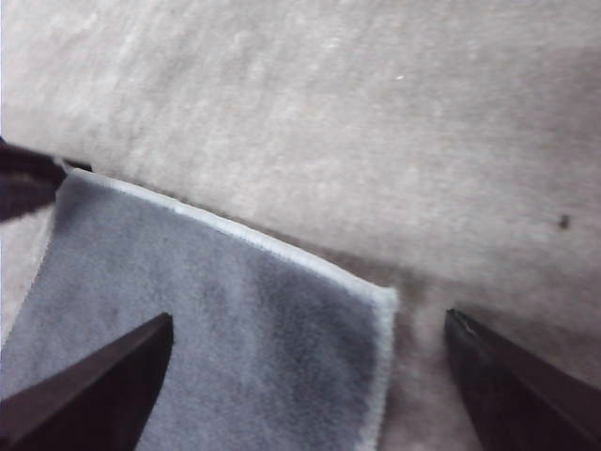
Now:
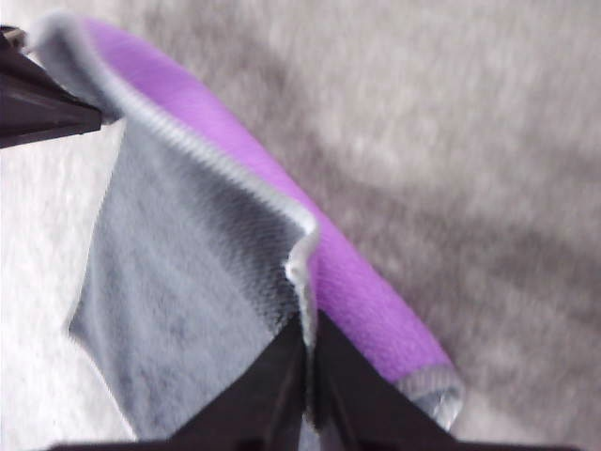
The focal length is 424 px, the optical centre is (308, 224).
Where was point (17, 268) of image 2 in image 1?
out of view
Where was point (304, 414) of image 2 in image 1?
on the gripper
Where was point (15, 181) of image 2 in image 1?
out of view
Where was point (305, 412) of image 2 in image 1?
on the gripper
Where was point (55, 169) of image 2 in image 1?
out of view
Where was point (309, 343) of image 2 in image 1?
on the gripper
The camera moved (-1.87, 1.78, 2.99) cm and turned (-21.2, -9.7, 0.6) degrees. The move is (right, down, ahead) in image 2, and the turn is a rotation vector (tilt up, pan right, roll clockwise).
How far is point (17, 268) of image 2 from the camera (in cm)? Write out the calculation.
Match in image 1: out of view, so can't triangulate
Depth by eye ~ 37.9 cm
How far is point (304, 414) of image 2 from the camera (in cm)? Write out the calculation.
Match in image 1: it moves with the camera, so can't triangulate
Depth by eye ~ 10.9 cm
